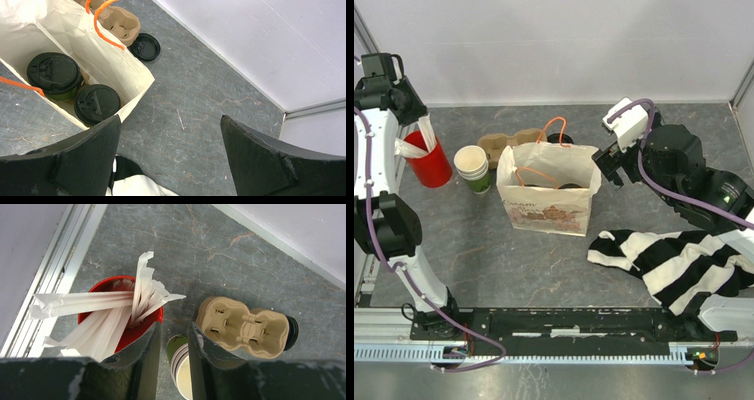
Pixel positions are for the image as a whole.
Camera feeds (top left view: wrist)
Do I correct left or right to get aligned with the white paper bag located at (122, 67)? The white paper bag located at (122, 67)? left.
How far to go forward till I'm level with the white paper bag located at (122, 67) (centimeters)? Around 16.6cm forward.
